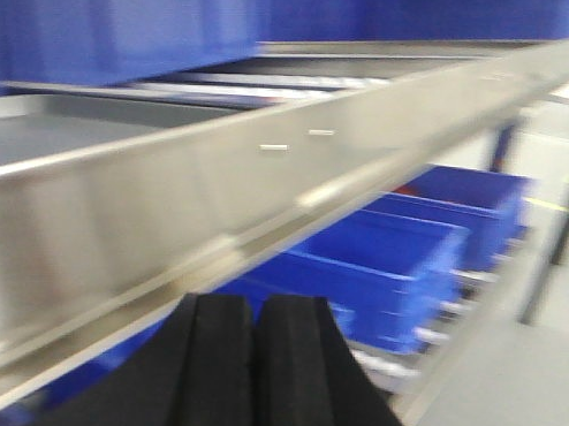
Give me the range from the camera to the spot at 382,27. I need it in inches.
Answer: 57.3
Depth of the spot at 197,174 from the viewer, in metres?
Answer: 0.299
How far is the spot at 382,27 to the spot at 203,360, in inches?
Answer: 58.0
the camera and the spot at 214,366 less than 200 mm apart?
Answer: yes
